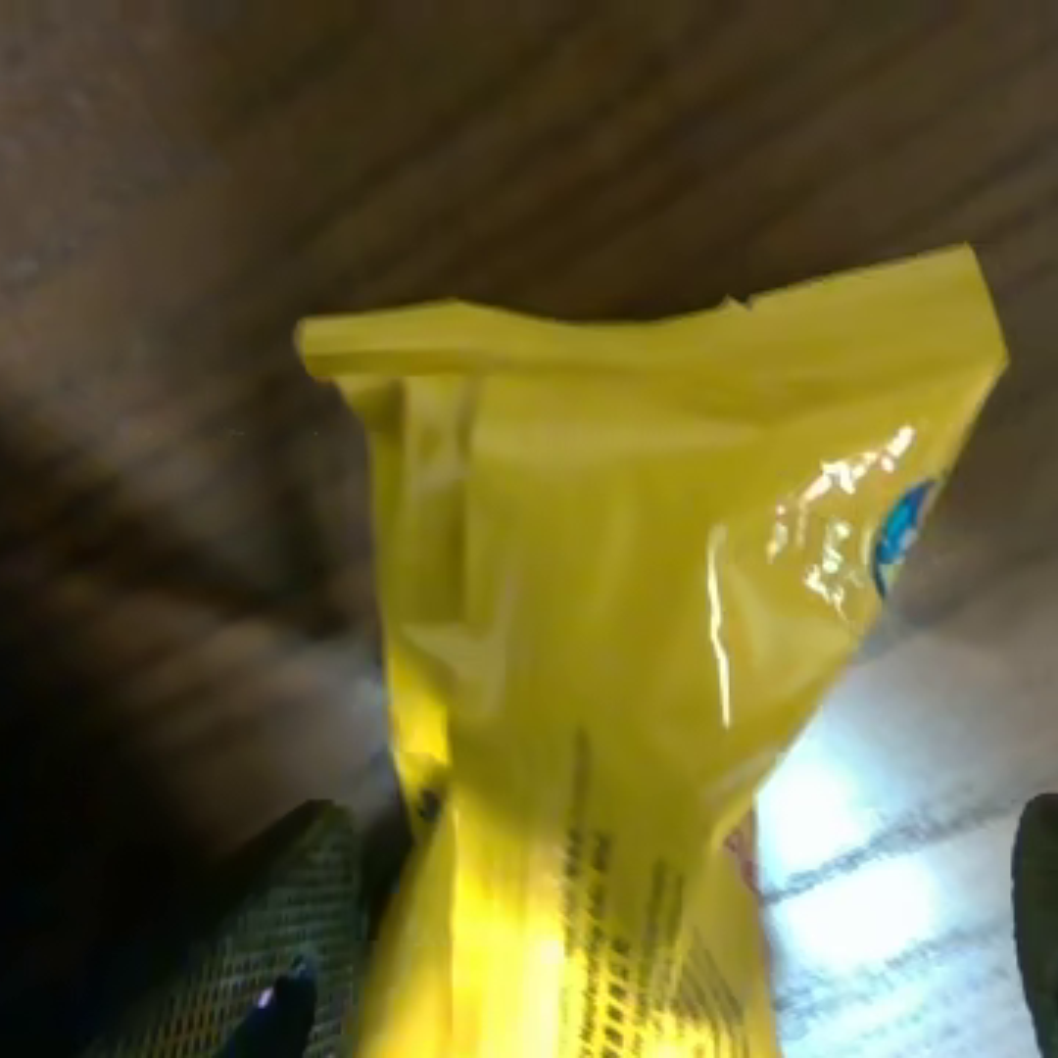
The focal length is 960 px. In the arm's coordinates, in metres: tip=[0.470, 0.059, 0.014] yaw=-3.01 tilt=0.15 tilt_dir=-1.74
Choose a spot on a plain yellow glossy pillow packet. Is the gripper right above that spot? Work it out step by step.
Plain yellow glossy pillow packet: at (627, 677)
Going straight down, the gripper lands at: (671, 874)
Gap right in the image ~ -0.004 m
Gap up in the image ~ 0.025 m
Image right, in the arm's axes = (cos(yaw), sin(yaw)) = (cos(-3.01), sin(-3.01)) = (-0.991, -0.131)
Image up, in the arm's axes = (-sin(yaw), cos(yaw)) = (0.131, -0.991)
Move = gap right * image right + gap up * image up = -0.004 * (-0.991, -0.131) + 0.025 * (0.131, -0.991) = (0.007, -0.024) m
New position = tip + move = (0.470, 0.059) + (0.007, -0.024) = (0.477, 0.035) m
Distance to move = sqrt(0.007**2 + (-0.024)**2) = 0.025 m
Lined up (within 0.02 m)? 0.025 >= 0.02, so no
